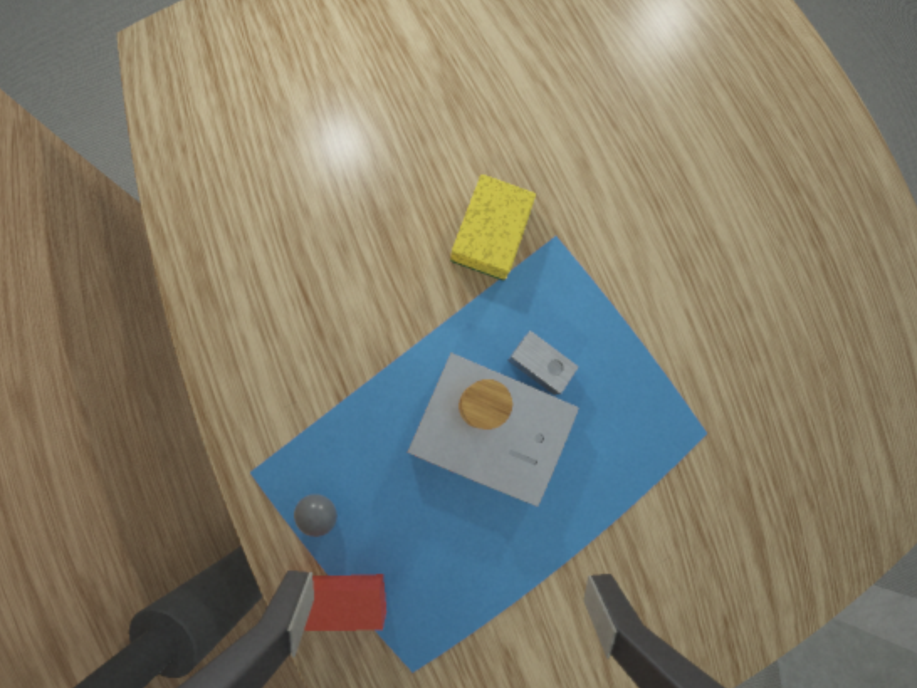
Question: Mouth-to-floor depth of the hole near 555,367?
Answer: 0.007 meters

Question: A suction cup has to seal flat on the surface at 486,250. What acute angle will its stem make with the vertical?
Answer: 0 degrees

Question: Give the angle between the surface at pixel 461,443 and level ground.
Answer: 0 degrees

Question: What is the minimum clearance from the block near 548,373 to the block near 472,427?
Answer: 0.006 meters

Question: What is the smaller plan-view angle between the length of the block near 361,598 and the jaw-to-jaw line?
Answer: 5 degrees

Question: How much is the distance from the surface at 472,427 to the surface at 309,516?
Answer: 0.176 meters

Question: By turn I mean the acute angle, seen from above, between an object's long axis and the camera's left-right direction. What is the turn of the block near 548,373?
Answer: 36 degrees

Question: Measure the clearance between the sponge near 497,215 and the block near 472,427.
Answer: 0.094 meters

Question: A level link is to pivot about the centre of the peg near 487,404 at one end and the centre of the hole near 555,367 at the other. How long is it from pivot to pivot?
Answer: 0.082 meters

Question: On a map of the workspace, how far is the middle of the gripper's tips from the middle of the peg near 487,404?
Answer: 0.085 meters

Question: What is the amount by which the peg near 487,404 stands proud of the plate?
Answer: 0.052 meters

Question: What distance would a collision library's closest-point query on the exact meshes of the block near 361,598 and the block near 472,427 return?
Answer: 0.129 meters

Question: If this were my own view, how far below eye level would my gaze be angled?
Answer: 81 degrees

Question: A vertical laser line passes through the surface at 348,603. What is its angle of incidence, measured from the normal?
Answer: 0 degrees

